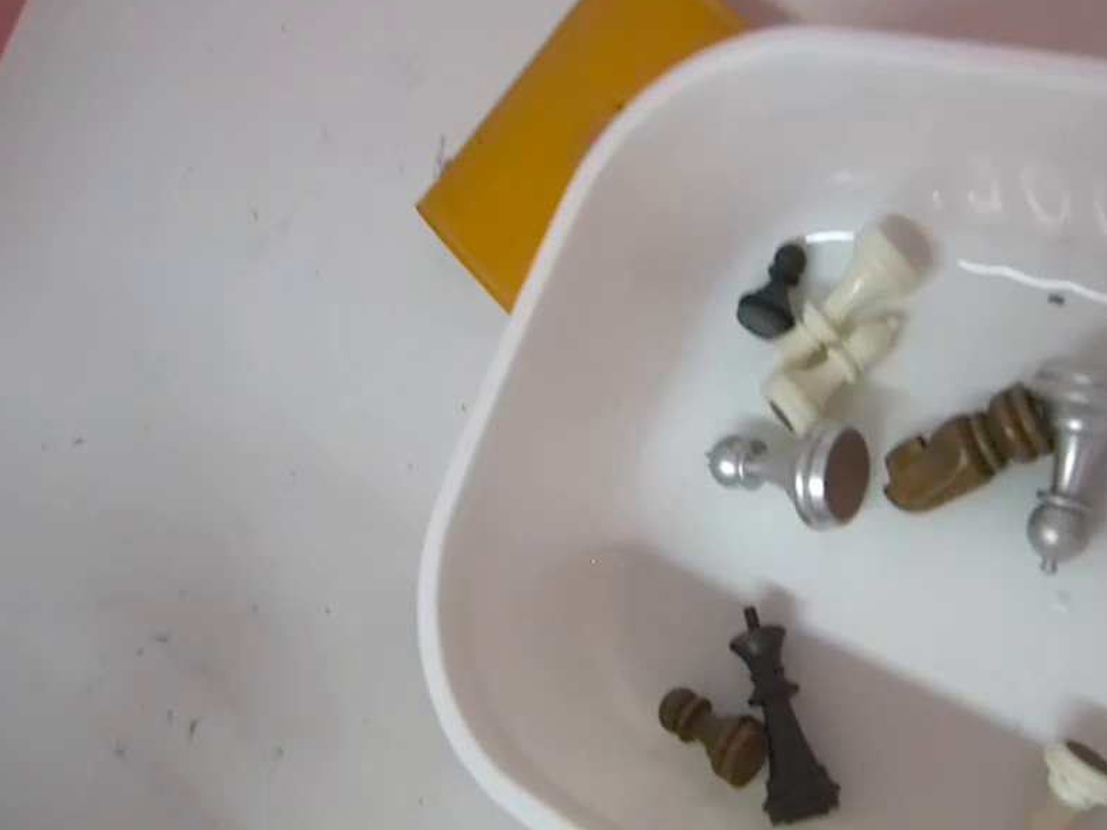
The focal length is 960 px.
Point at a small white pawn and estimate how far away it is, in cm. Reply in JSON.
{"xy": [1084, 782], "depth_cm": 19.8}
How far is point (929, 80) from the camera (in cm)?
20.0
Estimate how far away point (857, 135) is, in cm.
22.4
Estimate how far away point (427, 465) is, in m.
0.31
